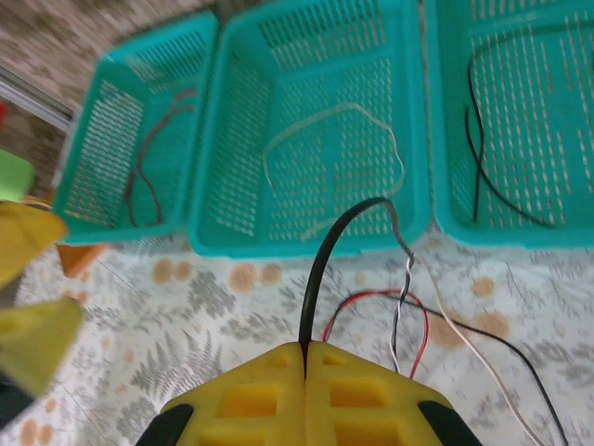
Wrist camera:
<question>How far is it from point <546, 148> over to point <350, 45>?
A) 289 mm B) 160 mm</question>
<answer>A</answer>
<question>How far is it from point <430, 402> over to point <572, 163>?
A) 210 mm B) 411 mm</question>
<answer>B</answer>
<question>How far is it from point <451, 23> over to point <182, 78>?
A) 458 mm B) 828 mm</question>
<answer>A</answer>
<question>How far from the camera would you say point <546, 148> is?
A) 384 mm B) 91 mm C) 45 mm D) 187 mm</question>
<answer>A</answer>
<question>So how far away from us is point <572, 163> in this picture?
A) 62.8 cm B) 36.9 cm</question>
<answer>B</answer>
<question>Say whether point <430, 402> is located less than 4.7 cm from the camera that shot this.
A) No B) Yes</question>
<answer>A</answer>
